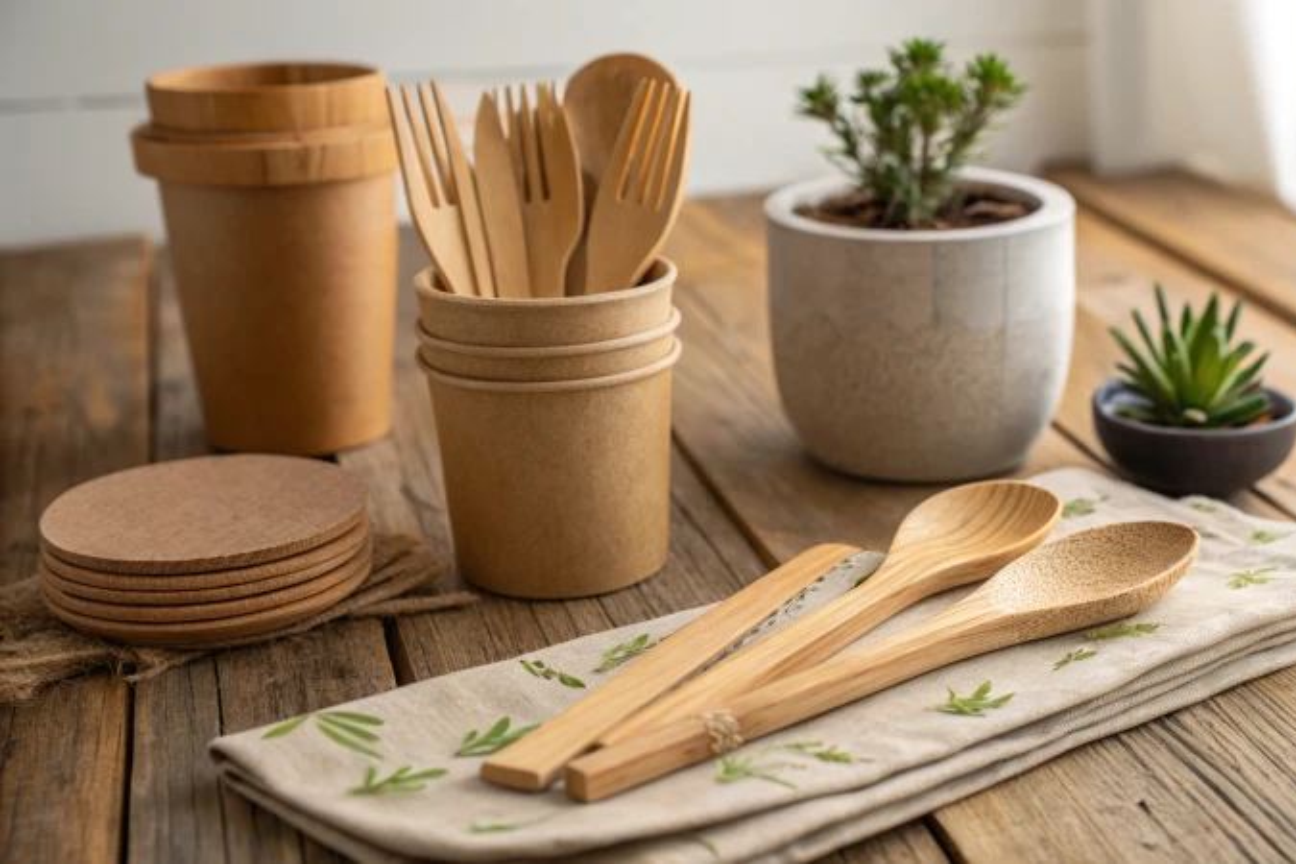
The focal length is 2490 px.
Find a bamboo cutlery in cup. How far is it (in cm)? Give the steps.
Position in the image: (546, 338)
Edge pixels: (534, 85), (565, 596)
Size in the image = √((565 − 534)² + (596 − 85)²) = 512 px
Actual size ≈ 15.7 cm
Distance = focal length × actual size / size in the image = 2490 × 15.7 / 512 = 76.4 cm
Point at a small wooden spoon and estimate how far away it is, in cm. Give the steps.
Position in the image: (916, 649)
Edge pixels: (565, 788), (1199, 540)
Size in the image = √((1199 − 565)² + (788 − 540)²) = 681 px
Actual size ≈ 19.0 cm
Distance = focal length × actual size / size in the image = 2490 × 19.0 / 681 = 69.5 cm
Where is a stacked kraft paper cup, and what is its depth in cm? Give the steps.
Position in the image: (281, 246)
Edge pixels: (254, 66), (312, 454)
Size in the image = √((312 − 254)² + (454 − 66)²) = 392 px
Actual size ≈ 13.6 cm
Distance = focal length × actual size / size in the image = 2490 × 13.6 / 392 = 86.4 cm
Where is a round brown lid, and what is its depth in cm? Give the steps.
Position in the image: (204, 513)
Edge pixels: (39, 532), (365, 498)
Size in the image = √((365 − 39)² + (532 − 498)²) = 328 px
Actual size ≈ 9.9 cm
Distance = focal length × actual size / size in the image = 2490 × 9.9 / 328 = 75.2 cm
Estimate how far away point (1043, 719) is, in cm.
67.4
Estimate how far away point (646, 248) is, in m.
0.77
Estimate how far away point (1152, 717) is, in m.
0.69
